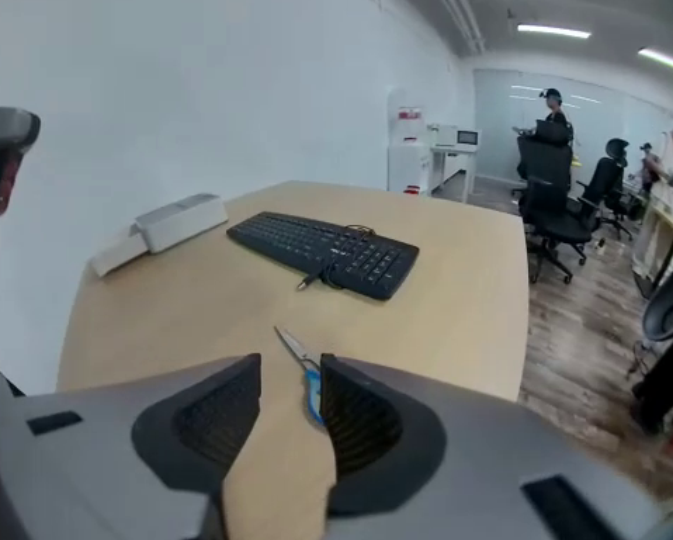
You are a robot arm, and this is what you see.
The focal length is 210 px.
Euclidean distance the scissors located at (311, 378) to pixel (115, 280) ... 51.2 centimeters
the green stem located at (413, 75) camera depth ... no green stem visible
